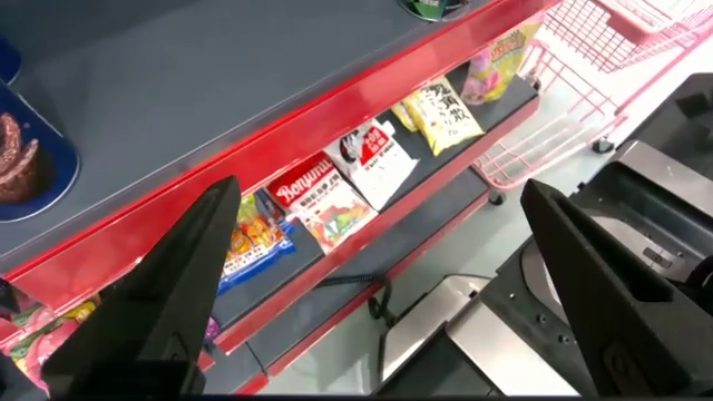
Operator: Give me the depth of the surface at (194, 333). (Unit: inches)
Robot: 3.5 inches.
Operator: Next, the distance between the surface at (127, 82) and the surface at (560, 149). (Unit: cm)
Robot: About 150.6 centimetres.
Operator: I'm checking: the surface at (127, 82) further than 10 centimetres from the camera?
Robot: yes
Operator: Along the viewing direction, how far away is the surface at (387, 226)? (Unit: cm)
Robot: It's 71.6 centimetres away.
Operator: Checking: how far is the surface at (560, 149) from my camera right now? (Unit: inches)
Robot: Maybe 55.6 inches.
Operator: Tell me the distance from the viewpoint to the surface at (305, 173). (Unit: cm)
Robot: Roughly 65.3 centimetres.
